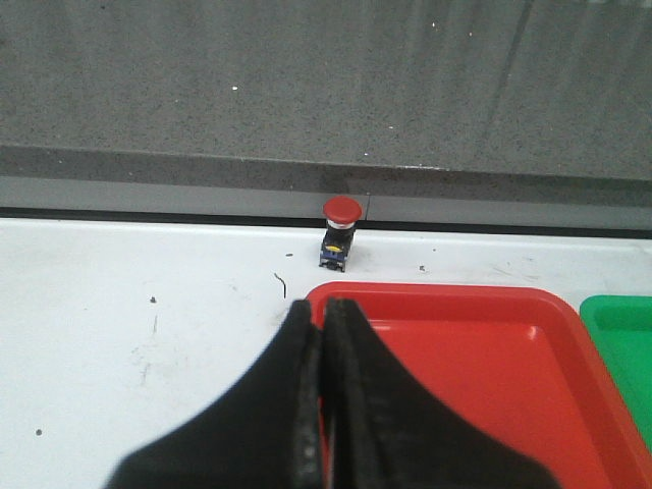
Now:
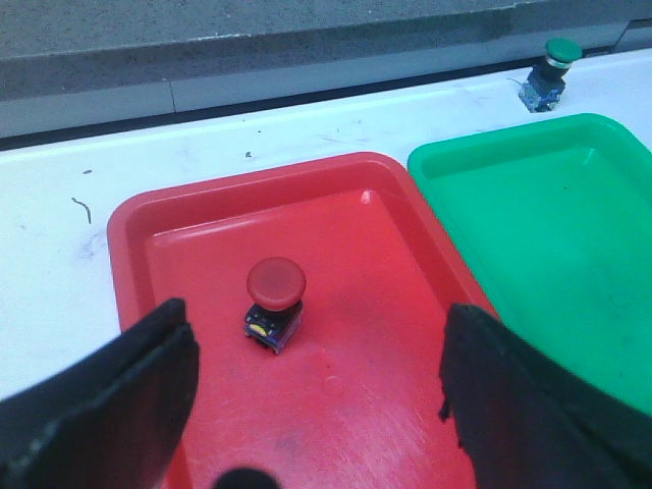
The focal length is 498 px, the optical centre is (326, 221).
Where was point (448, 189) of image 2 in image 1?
[620, 346]
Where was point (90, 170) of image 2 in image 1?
[291, 254]
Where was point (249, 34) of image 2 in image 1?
[447, 169]
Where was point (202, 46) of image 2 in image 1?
[406, 172]
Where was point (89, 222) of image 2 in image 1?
[283, 296]
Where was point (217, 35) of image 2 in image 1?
[421, 166]
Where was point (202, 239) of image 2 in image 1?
hidden
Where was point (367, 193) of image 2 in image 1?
[533, 328]
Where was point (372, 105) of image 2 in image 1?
[545, 247]
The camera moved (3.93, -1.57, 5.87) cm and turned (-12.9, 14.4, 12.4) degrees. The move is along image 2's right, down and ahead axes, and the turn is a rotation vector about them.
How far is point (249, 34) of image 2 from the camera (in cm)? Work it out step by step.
Match in image 1: (447, 169)
Lens distortion: small
Corrected for the turn = (447, 169) rotated by (12.9, -14.4, -12.4) degrees = (296, 42)
Shift in x = 296 - 249 = 47 px
Pixels from centre = 296 - 326 = -30 px
Depth = (focal length · move right - pixels from centre · move ahead) / shift = (498 · 3.93 - (-30) · 5.87) / 47 = (1957.14 - (-176.1)) / 47 = 2133.24 / 47 = 45.4 cm
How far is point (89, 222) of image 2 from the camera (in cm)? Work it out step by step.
Match in image 1: (283, 296)
Lens distortion: small
Corrected for the turn = (283, 296) rotated by (12.9, -14.4, -12.4) degrees = (159, 206)
Shift in x = 159 - 89 = 70 px
Pixels from centre = 159 - 326 = -167 px
Depth = (focal length · move right - pixels from centre · move ahead) / shift = (498 · 3.93 - (-167) · 5.87) / 70 = (1957.14 - (-980.29)) / 70 = 2937.43 / 70 = 42.0 cm
